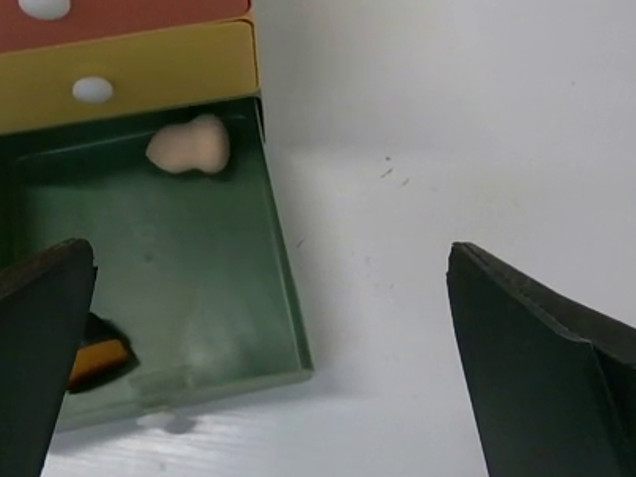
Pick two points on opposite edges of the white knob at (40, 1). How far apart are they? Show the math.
Real size ≈ 2.1 cm
Endpoints: (19, 1), (70, 1)
Size in pixels = 70 − 19 = 51 px
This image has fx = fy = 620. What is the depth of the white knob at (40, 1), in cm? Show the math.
Depth = focal length × real size ÷ size in pixels = 620 × 2.1 ÷ 51 = 25.5 cm
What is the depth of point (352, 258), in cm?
41.5
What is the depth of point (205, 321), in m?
0.398
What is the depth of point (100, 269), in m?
0.414
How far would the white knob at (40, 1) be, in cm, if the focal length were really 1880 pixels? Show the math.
Depth = focal length × real size ÷ size in pixels = 1880 × 2.1 ÷ 51 = 77.4 cm
